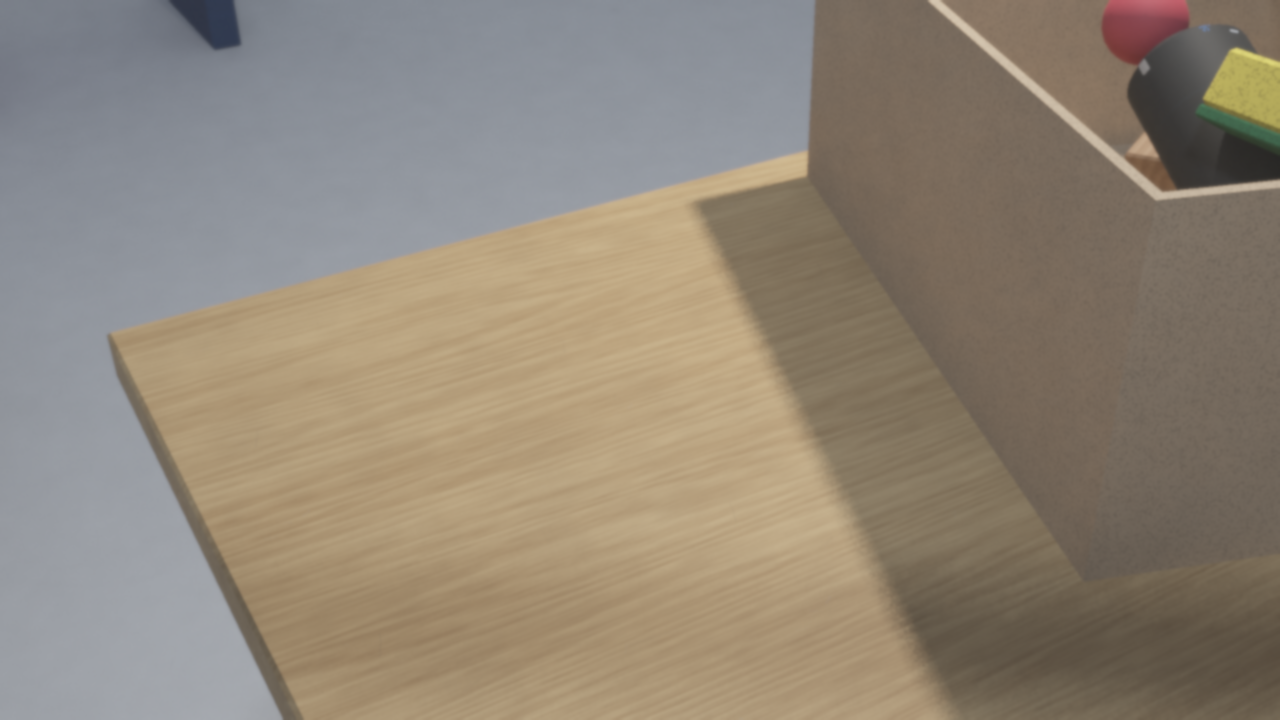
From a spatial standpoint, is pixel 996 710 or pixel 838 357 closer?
pixel 996 710

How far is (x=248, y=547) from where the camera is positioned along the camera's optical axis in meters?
0.61

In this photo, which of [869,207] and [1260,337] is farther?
[869,207]

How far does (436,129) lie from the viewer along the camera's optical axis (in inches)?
104.61

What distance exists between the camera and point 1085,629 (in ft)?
1.82

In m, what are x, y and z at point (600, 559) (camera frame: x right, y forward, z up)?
(-0.016, 0.597, -0.083)

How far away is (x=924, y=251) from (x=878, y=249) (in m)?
0.07

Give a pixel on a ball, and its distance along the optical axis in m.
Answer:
(1141, 26), 0.717 m

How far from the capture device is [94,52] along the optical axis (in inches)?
119.97

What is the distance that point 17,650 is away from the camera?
1.50 m

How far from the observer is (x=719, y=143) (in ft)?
8.46

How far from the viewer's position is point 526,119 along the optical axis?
269.0 cm

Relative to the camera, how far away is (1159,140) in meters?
0.71

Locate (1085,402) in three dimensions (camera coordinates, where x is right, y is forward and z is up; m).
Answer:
(0.174, 0.559, -0.017)

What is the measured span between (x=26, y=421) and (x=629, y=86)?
138.3 cm

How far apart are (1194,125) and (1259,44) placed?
0.928 feet

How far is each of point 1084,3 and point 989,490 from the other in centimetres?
39.1

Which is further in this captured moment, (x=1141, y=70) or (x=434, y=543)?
(x=1141, y=70)
